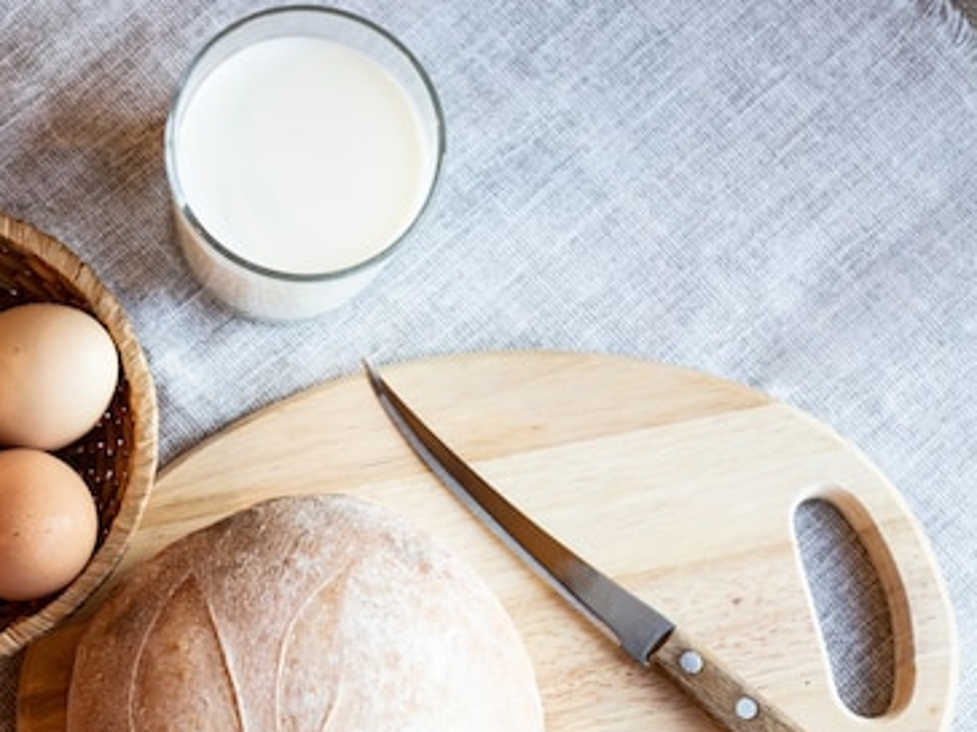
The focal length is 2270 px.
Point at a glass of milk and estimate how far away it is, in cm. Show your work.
Position in the image: (299, 159)
Endpoints: (248, 315), (347, 14)
Span in pixels = sqrt((347 - 248)^2 + (315 - 14)^2) = 317 px
True span: about 10.1 cm
Distance = focal length * true span / span in pixels = 2270 * 10.1 / 317 = 72.3 cm
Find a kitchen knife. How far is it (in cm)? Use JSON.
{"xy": [672, 652], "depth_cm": 73.9}
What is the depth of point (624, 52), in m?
0.793
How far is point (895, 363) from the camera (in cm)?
78.8
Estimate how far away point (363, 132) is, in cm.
72.5
